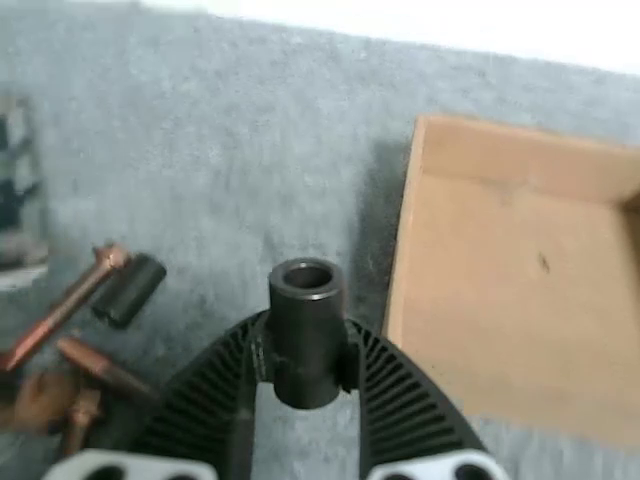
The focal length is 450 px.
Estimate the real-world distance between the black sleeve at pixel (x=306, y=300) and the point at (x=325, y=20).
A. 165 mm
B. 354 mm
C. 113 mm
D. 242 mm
B.
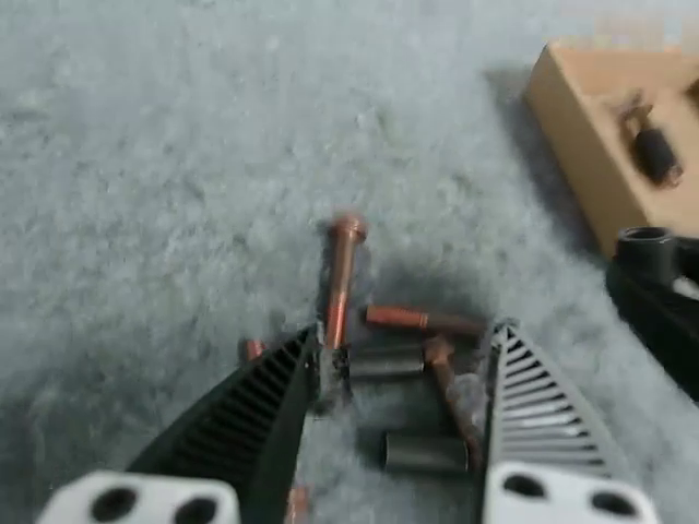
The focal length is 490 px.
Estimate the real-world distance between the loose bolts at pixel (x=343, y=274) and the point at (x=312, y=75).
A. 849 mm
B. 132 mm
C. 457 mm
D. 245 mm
B.
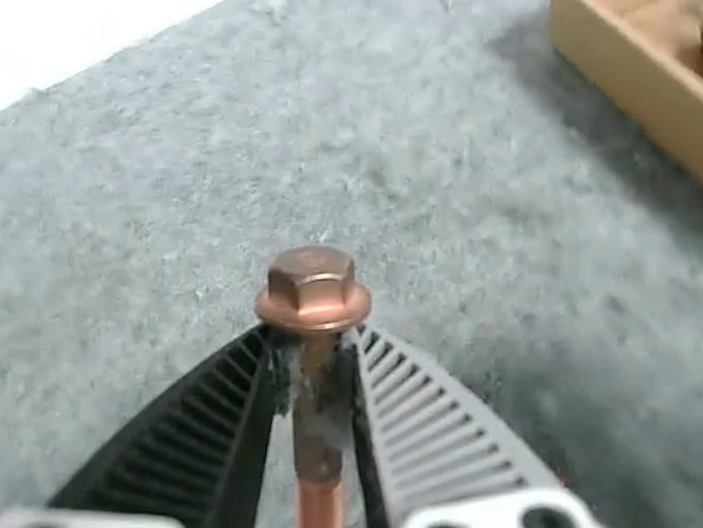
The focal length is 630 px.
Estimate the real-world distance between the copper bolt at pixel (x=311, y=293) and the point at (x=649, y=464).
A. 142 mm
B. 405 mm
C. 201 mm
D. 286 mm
A.
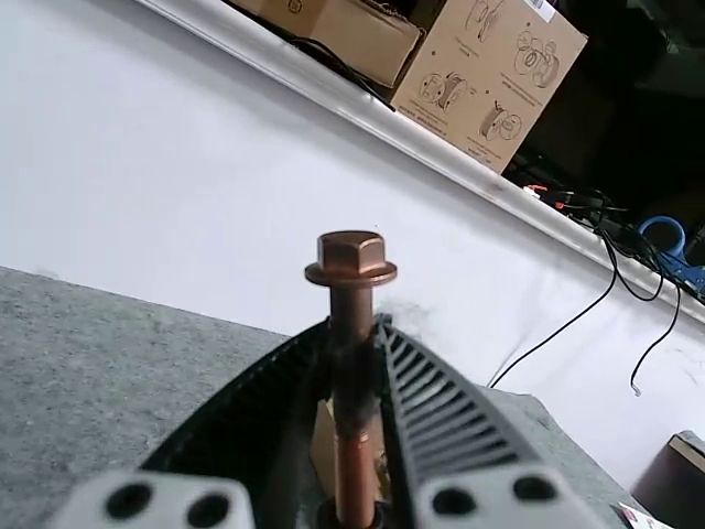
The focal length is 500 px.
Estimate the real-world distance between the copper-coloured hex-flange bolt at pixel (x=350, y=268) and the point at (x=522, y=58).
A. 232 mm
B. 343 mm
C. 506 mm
C.
